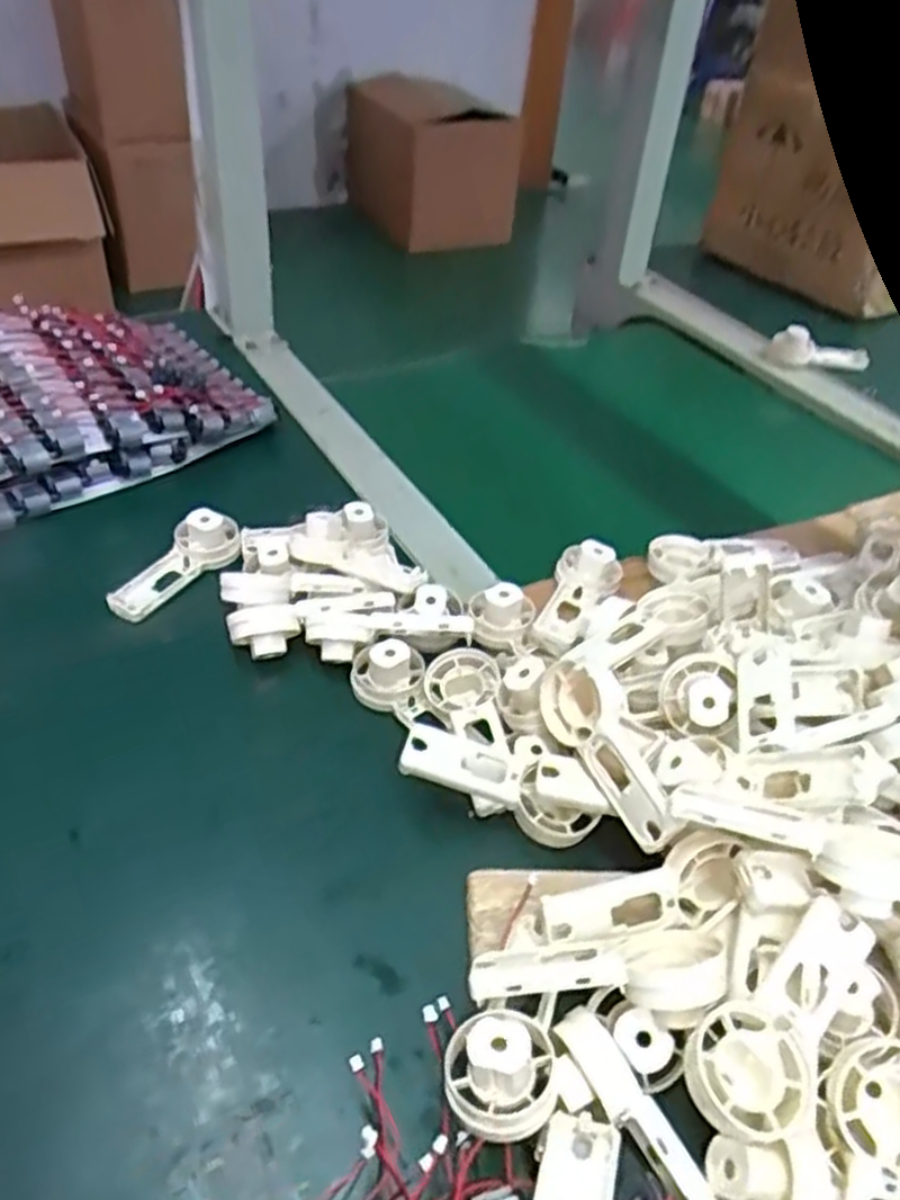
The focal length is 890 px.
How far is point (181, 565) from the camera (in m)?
0.523
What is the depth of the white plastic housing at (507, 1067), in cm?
30.7
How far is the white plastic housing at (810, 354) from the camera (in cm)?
84.8
